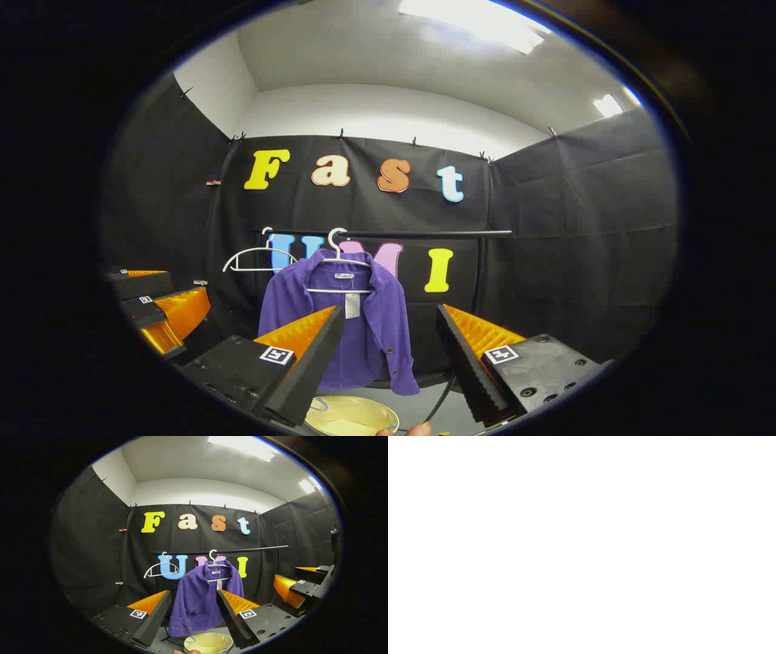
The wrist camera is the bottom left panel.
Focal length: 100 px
**Is the camera closer to the spot at pixel (238, 531) than to the thin dark rail located at (242, 550)? Reply YES or NO.**
NO.

**How distant is the purple shirt located at (197, 599) from the thin dark rail located at (242, 550)? [millimeters]**
~398 millimetres.

**In this picture, how far from the camera is the purple shirt located at (197, 599)? [millimeters]**
~460 millimetres.

